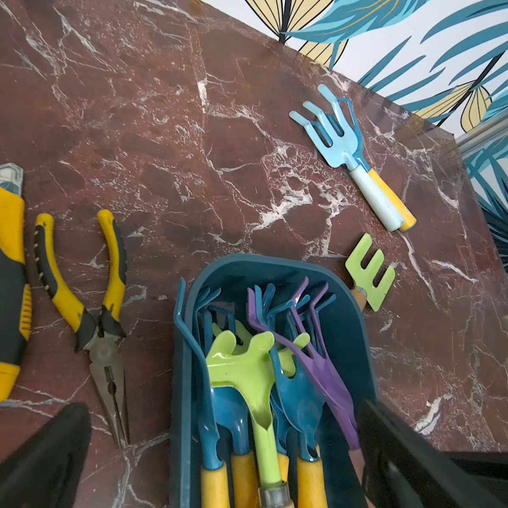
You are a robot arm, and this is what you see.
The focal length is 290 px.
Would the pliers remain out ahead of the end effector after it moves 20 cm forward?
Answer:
No
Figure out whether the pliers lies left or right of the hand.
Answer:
left
